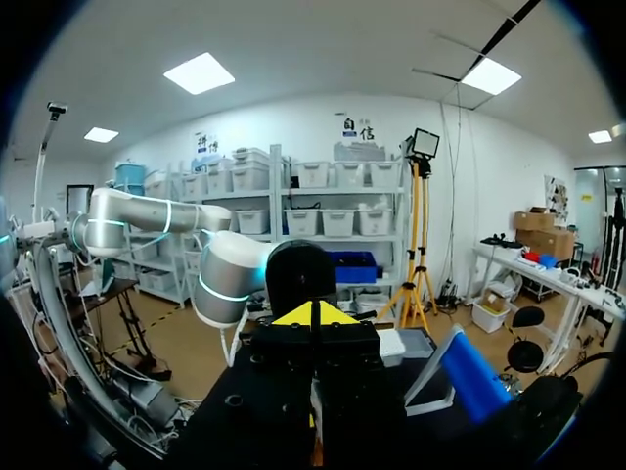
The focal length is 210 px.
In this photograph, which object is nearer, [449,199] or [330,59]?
[330,59]

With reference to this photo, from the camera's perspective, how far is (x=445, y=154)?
6.849 ft

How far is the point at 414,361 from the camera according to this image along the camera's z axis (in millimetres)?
501

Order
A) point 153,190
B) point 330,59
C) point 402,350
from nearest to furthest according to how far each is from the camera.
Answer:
point 402,350 < point 330,59 < point 153,190

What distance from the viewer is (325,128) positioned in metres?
2.219

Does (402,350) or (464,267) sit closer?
(402,350)

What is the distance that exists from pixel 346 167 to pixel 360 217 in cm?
45.5

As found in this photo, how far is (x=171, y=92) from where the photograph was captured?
1563mm

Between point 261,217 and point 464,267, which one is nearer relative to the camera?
point 261,217

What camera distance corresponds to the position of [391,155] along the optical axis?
7.132ft

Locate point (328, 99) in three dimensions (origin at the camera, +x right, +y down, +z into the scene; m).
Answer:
(0.132, -1.585, 2.168)

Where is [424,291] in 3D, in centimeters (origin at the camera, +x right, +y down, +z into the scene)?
(134.1, 77.2, 224.1)

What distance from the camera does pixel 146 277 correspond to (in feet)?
7.356

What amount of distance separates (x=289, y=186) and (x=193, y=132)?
1.872 metres

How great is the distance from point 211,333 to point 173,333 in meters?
0.452

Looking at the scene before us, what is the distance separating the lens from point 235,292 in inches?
12.04

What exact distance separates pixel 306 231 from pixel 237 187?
823mm

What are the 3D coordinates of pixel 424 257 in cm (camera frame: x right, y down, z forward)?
(105.7, 27.5, 184.3)

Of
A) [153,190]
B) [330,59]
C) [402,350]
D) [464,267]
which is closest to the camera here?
[402,350]

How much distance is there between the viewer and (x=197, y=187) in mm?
1927

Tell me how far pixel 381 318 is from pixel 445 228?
4.368 feet

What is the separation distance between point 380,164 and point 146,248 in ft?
10.652

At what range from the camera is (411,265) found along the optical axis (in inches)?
63.99
